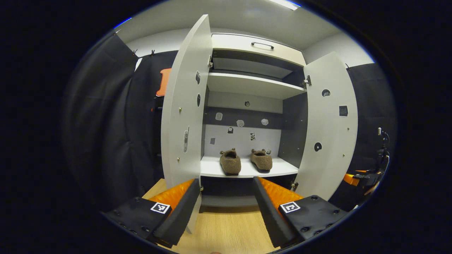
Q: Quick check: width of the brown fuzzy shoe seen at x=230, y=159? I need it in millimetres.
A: 80
